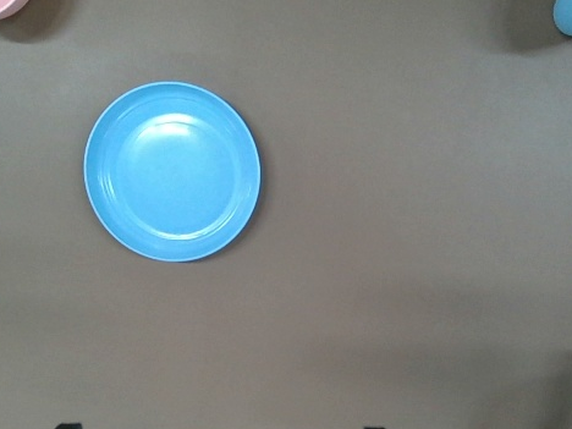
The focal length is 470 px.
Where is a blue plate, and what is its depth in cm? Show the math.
Location: (172, 166)
Edge pixels: (172, 82), (172, 260)
Size in pixels = 260 − 82 = 178 px
Actual size ≈ 20.0 cm
Distance from the camera = focal length × actual size ÷ size in pixels = 470 × 20.0 ÷ 178 = 52.8 cm
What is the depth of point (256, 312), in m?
0.582
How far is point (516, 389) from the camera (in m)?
0.591
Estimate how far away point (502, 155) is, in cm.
53.1
